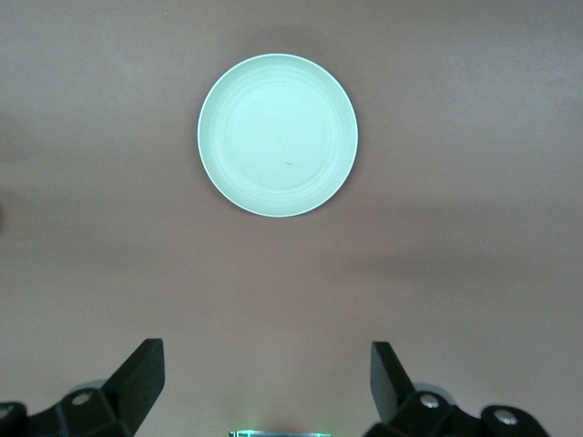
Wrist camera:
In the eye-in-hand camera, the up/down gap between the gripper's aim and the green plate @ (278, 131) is 0.147 m up.
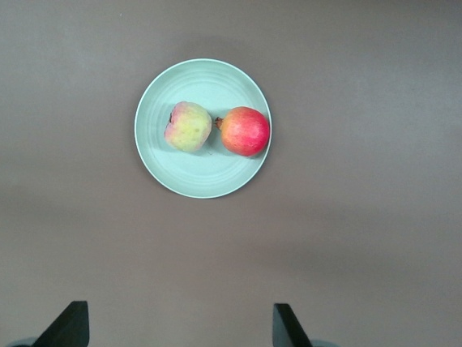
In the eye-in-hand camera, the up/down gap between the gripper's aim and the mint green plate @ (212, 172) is 0.056 m up.
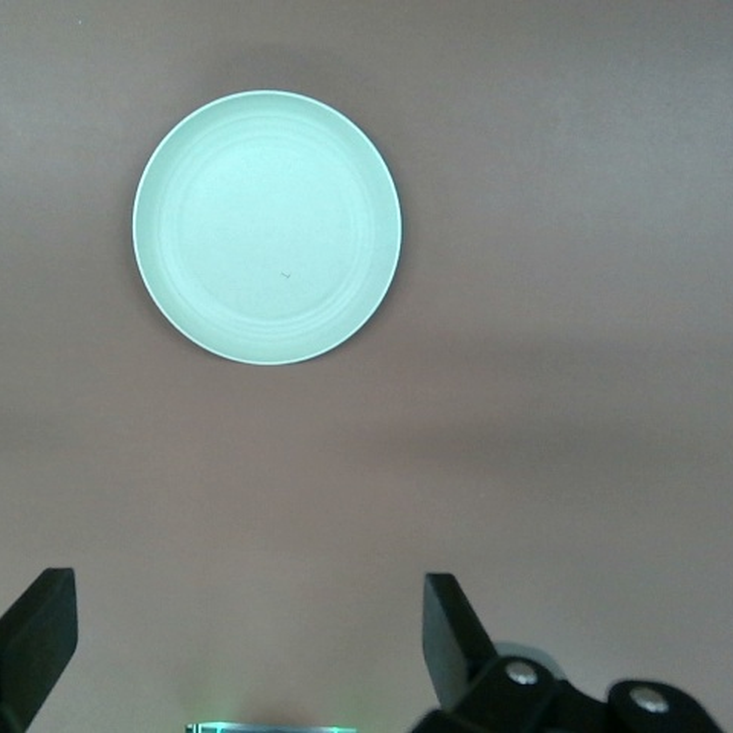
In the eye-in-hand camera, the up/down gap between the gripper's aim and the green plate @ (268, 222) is 0.145 m up.
